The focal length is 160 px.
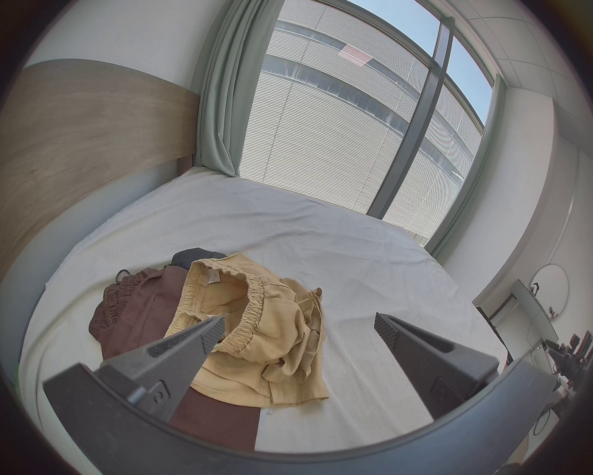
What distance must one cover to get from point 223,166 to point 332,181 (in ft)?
2.789

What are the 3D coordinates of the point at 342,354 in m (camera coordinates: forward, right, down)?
(0.290, 0.100, 0.251)

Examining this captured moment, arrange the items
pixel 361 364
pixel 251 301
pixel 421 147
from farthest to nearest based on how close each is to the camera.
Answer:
pixel 421 147 → pixel 361 364 → pixel 251 301

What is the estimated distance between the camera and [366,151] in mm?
1176

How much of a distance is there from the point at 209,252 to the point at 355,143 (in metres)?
1.303

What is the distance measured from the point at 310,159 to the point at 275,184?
1.097 feet

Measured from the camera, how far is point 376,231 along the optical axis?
1048 millimetres

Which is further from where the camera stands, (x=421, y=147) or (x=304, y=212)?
(x=421, y=147)

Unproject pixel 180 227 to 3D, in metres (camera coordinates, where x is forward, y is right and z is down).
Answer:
(0.423, -0.355, -0.031)

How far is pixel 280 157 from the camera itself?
1.094 metres

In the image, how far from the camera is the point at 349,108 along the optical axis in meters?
0.964

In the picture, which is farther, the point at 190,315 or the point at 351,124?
the point at 351,124

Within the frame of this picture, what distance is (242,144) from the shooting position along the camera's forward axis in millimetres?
930

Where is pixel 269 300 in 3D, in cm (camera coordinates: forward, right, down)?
(21.3, -3.7, 8.7)

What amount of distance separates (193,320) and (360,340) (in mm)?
356

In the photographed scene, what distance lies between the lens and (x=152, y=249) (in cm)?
31.6

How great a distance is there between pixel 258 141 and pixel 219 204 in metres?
0.658

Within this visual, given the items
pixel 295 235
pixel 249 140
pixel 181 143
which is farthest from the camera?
pixel 249 140

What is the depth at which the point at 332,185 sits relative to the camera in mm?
1298

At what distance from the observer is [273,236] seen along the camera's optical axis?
1.859ft

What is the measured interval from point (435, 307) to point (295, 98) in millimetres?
1435

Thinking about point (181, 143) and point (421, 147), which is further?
point (421, 147)

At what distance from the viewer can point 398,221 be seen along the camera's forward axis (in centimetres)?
148.1
